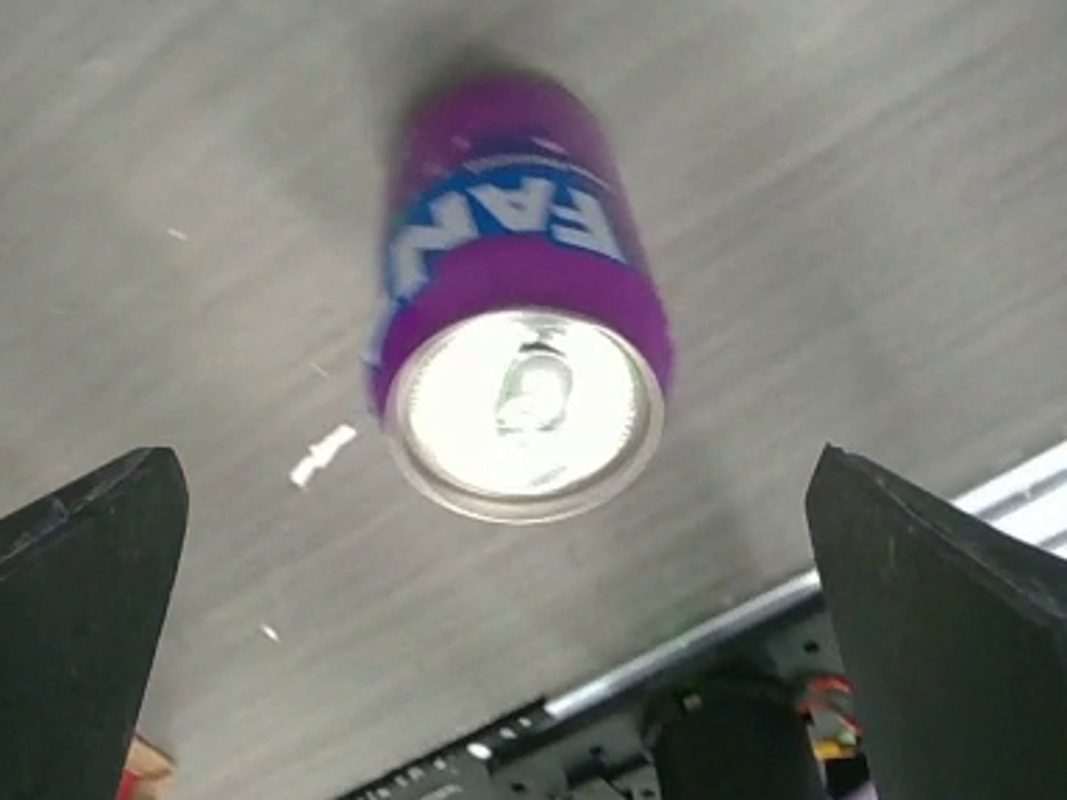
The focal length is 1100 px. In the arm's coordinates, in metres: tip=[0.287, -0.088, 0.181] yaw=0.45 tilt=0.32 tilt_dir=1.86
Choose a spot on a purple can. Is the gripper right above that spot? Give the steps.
Purple can: pixel (518, 359)
Where the gripper would land: (474, 191)
Gap right in the picture ~ 0.007 m
Gap up in the picture ~ -0.019 m
Picture right, in the arm's axes = (cos(yaw), sin(yaw)) = (cos(0.45), sin(0.45)) = (0.900, 0.435)
Picture up, in the arm's axes = (-sin(yaw), cos(yaw)) = (-0.435, 0.900)
Move = gap right * picture right + gap up * picture up = 0.007 * (0.900, 0.435) + (-0.019) * (-0.435, 0.900) = (0.015, -0.014) m
New position = tip + move = (0.287, -0.088) + (0.015, -0.014) = (0.302, -0.102) m
Distance to move = sqrt(0.015**2 + (-0.014)**2) = 0.021 m
Lined up (within 0.02 m)? 0.021 >= 0.02, so no
